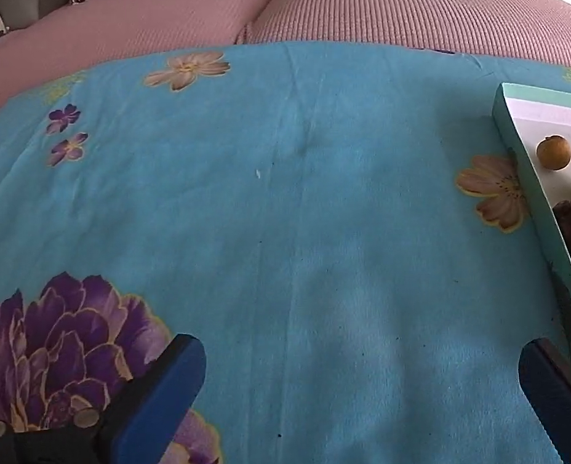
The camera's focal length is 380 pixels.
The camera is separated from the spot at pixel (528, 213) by 20 cm.
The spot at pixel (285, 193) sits 23 cm from the camera.
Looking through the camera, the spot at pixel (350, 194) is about 22 cm away.
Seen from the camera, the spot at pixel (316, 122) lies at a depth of 27 cm.
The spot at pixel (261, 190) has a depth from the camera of 23 cm.
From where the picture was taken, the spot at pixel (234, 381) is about 16 cm away.
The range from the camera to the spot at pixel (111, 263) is 21 cm.
